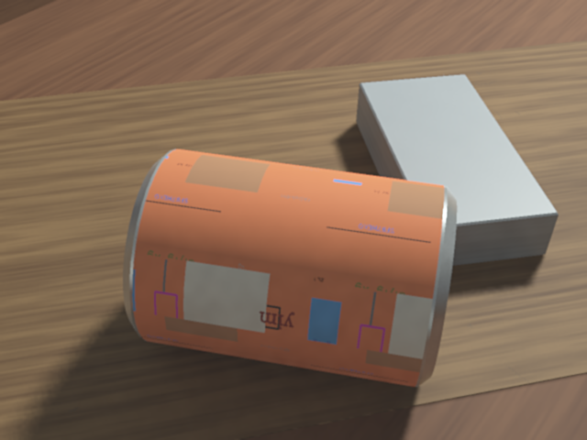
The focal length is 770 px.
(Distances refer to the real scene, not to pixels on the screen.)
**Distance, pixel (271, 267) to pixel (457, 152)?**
~14.7 centimeters

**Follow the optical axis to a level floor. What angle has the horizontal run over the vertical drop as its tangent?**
~48°

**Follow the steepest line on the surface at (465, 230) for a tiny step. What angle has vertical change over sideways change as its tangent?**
~90°

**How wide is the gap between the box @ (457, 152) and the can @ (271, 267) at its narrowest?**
~0.9 centimeters

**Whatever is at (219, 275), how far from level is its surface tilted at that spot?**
~57°

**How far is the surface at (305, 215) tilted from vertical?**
~70°

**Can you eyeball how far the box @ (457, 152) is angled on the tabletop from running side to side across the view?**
~79°

